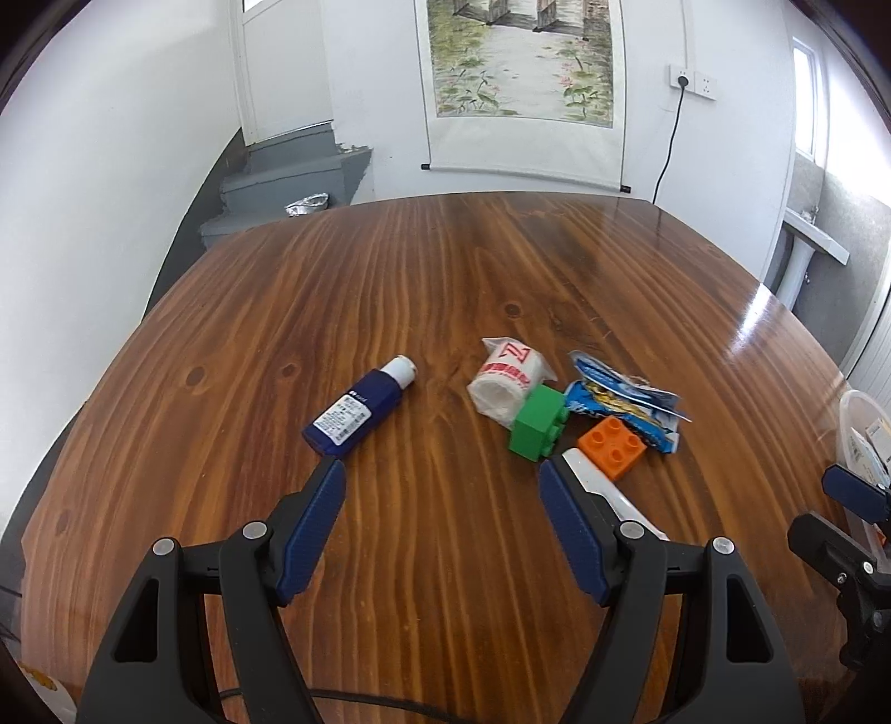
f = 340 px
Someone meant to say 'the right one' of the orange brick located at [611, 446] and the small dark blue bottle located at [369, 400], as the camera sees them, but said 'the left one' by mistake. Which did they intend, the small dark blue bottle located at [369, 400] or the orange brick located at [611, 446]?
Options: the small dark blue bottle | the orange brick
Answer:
the orange brick
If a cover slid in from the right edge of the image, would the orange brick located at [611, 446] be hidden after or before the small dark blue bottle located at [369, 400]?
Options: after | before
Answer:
before
